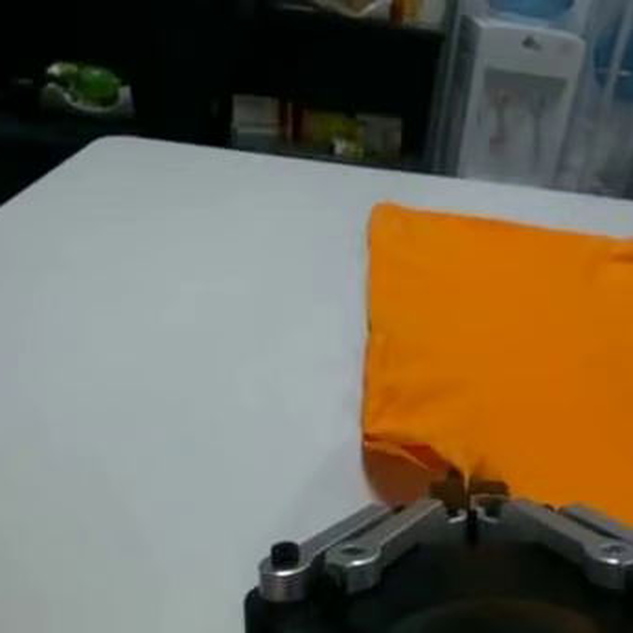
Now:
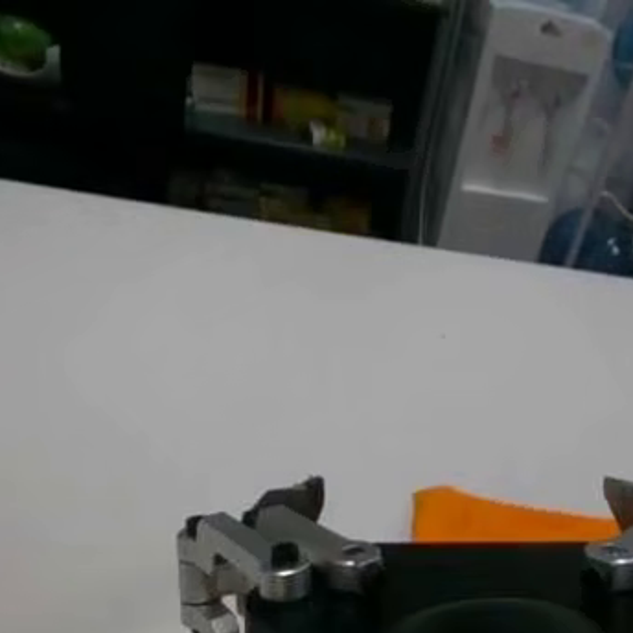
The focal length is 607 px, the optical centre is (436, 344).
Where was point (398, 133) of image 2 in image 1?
[408, 144]
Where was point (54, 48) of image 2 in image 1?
[125, 88]
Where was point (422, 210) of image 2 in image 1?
hidden
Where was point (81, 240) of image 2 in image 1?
[184, 165]
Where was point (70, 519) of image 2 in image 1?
[200, 262]
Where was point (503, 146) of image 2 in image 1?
[499, 146]
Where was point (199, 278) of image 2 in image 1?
[256, 183]
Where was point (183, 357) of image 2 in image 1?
[250, 213]
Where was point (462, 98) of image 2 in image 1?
[460, 107]
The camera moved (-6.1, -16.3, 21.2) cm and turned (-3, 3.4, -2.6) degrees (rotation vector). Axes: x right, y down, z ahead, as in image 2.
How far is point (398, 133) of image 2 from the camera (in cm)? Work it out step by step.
Same point in image 1: (408, 144)
Lens distortion: small
With the camera's turn undone = (408, 144) rotated by (3, -3.4, 2.6) degrees = (381, 105)
Disparity in y = 105 − 133 = -28 px
Pixels from centre = 105 − 344 = -239 px
Depth = (focal length × move down − pixels from centre × move ahead) ÷ disparity = (607 × (-16.3) − (-239) × 21.2) ÷ (-28) = (-9894.1 − (-5066.8)) ÷ (-28) = -4827.3 ÷ (-28) = 172.4 cm
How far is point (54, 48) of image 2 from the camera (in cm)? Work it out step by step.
Same point in image 1: (125, 88)
Lens distortion: small
With the camera's turn undone = (125, 88) rotated by (3, -3.4, 2.6) degrees = (83, 25)
Disparity in x = 83 − 54 = 29 px
Pixels from centre = 83 − 436 = -353 px
Depth = (focal length × move right − pixels from centre × move ahead) ÷ disparity = (607 × (-6.1) − (-353) × 21.2) ÷ 29 = (-3702.7 − (-7483.6)) ÷ 29 = 3780.9 ÷ 29 = 130.4 cm
